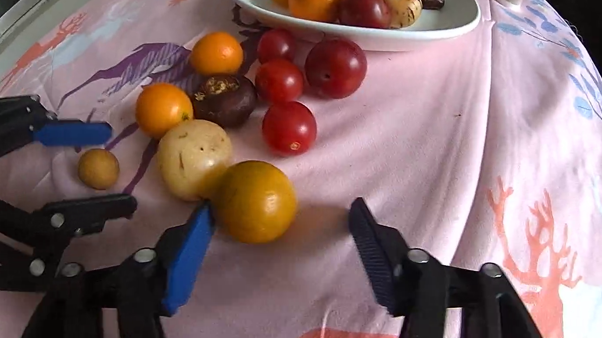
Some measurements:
### Tell me how far into the scene the plate sits, measured from the camera. A rough figure will do.
20 cm

### Tell me how far into the scene the red tomato near (289, 129) sits, measured from the camera. A rough figure will do.
13 cm

### Tell me how far into the scene the speckled yellow fruit near (99, 169) sits, measured from the camera. A rough figure will do.
13 cm

### Tell me the width of the red tomato near (289, 129) in the real world. A rough figure will do.
3 cm

